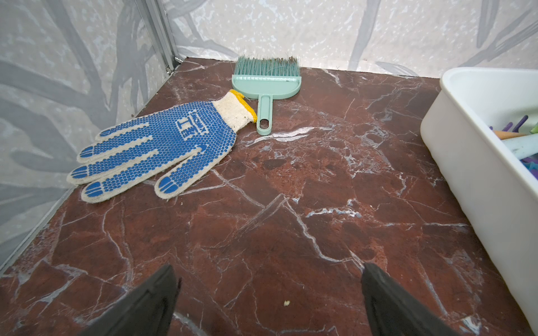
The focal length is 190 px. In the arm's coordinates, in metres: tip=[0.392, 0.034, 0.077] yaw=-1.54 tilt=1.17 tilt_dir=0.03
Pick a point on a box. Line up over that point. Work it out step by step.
Box: pixel (471, 162)
Where the gripper would land: (267, 296)
Offset right in the picture ~ 0.187 m
Offset up in the picture ~ 0.090 m
Picture right, in the arm's axes = (cos(yaw), sin(yaw)) = (cos(-1.54), sin(-1.54)) = (0.031, -1.000)
Picture up, in the arm's axes = (-sin(yaw), cos(yaw)) = (1.000, 0.031)
Move = offset right * picture right + offset up * picture up = 0.187 * (0.031, -1.000) + 0.090 * (1.000, 0.031) = (0.096, -0.184) m
New position = tip + move = (0.392, 0.034) + (0.096, -0.184) = (0.488, -0.150) m
Distance to move = sqrt(0.096**2 + (-0.184)**2) = 0.208 m
Lined up already (within 0.02 m)? 0.208 >= 0.02, so no
